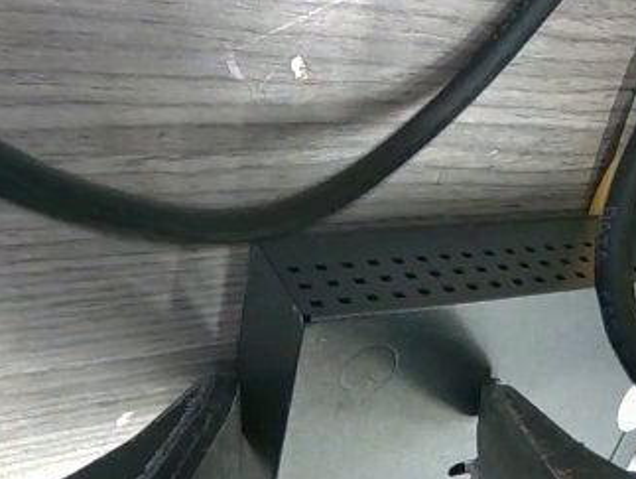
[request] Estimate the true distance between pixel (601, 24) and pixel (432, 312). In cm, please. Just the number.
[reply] 6.8
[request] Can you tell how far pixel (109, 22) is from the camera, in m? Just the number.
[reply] 0.109
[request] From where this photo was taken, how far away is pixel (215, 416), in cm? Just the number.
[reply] 11.9
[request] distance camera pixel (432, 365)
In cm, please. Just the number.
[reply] 13.5
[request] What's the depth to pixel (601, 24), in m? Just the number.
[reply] 0.149
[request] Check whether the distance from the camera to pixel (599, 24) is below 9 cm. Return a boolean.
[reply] false
